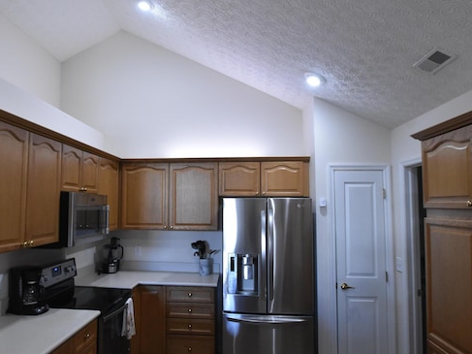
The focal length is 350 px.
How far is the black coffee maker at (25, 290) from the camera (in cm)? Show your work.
Endpoints: (27, 266), (27, 315)
True span: about 34.8 cm
Apparent span = 315 - 266 = 49 px
Depth = focal length * true span / apparent span = 350 * 34.8 / 49 = 248.6 cm
